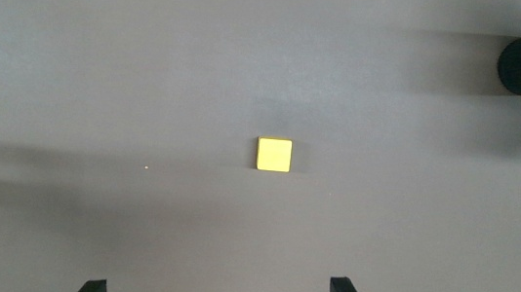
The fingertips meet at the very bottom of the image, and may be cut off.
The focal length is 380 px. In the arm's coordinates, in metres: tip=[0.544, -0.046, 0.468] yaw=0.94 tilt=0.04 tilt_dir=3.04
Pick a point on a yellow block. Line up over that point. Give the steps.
Yellow block: at (273, 149)
Going straight down, the gripper lands at: (241, 161)
Error right in the image ≈ 0.052 m
Error up in the image ≈ 0.024 m
Image right, in the arm's axes = (cos(yaw), sin(yaw)) = (cos(0.94), sin(0.94)) = (0.590, 0.808)
Image up, in the arm's axes = (-sin(yaw), cos(yaw)) = (-0.808, 0.590)
Move = error right × image right + error up × image up = 0.052 × (0.590, 0.808) + 0.024 × (-0.808, 0.590) = (0.011, 0.056) m
Goal = tip + move = (0.544, -0.046) + (0.011, 0.056) = (0.555, 0.010) m
Distance to move = √(0.011² + 0.056²) = 0.057 m
Already lined up (within 0.02 m)? 0.057 ≥ 0.02, so no
